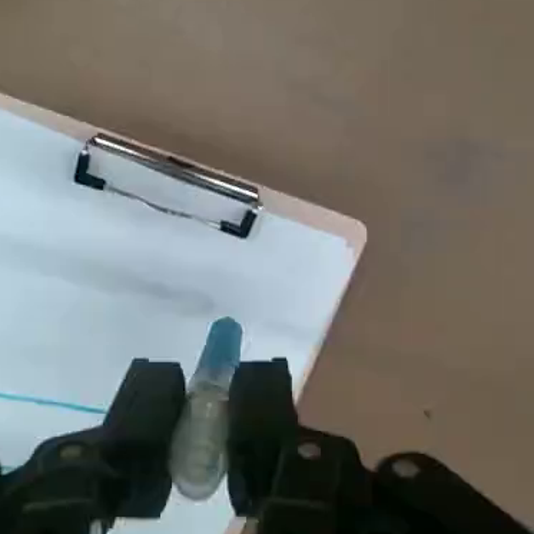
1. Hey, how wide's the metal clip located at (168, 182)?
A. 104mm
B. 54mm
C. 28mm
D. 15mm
C
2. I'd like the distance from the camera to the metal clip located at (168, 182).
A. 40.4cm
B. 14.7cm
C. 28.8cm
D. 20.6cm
C
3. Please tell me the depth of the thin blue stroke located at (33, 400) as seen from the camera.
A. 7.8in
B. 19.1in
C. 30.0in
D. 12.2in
D
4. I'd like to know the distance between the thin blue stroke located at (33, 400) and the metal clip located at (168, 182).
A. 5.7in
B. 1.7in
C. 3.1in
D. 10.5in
A
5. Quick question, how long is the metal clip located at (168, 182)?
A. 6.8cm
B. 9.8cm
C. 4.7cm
B
